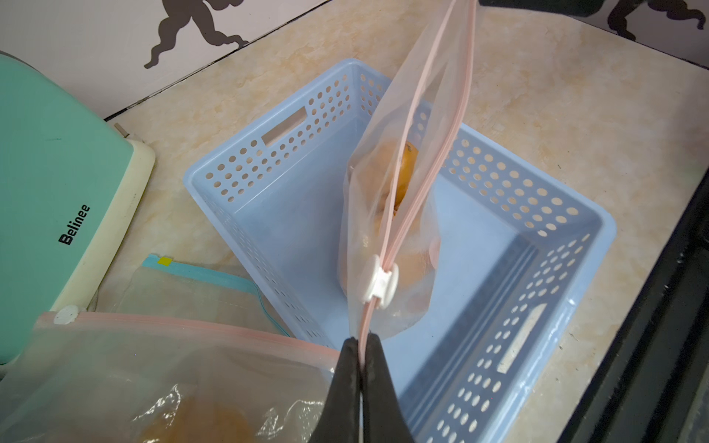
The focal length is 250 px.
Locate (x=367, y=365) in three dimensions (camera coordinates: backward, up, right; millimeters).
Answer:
(-78, -45, 3)

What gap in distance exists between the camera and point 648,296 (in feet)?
0.854

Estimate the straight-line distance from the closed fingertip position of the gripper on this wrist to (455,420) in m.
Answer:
0.156

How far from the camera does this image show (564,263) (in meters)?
0.223

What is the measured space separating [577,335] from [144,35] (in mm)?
735

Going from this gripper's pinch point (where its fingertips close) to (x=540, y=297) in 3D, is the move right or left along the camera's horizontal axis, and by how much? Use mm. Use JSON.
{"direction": "right", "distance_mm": 159}

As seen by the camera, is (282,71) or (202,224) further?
(282,71)

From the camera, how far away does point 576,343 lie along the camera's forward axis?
246mm

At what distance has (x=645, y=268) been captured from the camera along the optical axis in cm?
27.4

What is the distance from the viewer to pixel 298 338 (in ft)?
0.616

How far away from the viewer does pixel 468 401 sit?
193 mm

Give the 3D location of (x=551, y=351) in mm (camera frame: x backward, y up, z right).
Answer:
(-175, -92, 137)

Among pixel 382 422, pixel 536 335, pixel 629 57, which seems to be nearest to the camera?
pixel 382 422

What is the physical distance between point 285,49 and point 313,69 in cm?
8.8

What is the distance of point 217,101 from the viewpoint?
1.416ft

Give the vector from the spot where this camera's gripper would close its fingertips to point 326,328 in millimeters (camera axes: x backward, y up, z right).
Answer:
(-164, -63, -32)

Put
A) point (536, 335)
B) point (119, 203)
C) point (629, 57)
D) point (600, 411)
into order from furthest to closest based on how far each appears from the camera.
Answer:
point (629, 57)
point (119, 203)
point (600, 411)
point (536, 335)

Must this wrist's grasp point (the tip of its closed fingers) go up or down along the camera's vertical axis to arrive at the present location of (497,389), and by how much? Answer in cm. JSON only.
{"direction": "down", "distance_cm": 6.7}

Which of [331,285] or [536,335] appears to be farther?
[331,285]

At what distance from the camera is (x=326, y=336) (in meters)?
0.255

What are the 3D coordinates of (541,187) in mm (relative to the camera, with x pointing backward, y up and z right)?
(-242, 22, 180)

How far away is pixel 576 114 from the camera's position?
38.0 cm

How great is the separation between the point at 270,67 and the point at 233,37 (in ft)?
0.453

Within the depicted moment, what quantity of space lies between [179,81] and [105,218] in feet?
1.058

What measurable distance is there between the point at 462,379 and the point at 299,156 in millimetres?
310

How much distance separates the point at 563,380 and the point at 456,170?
22.3 cm
